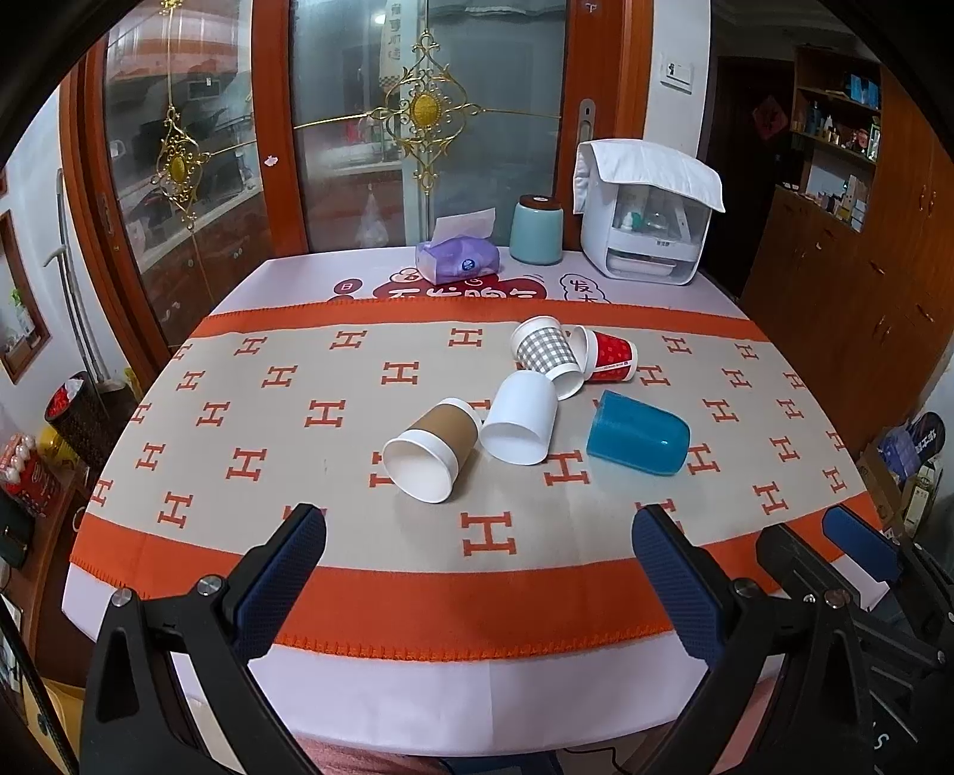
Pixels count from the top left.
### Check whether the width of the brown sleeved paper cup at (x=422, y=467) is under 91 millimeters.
Yes

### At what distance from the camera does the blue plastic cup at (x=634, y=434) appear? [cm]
33.7 centimeters

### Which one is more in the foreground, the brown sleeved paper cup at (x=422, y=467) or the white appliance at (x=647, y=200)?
The brown sleeved paper cup

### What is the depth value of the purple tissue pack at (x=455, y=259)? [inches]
24.7 inches

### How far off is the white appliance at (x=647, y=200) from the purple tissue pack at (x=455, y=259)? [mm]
409 millimeters

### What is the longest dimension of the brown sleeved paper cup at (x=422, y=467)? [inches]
3.9 inches

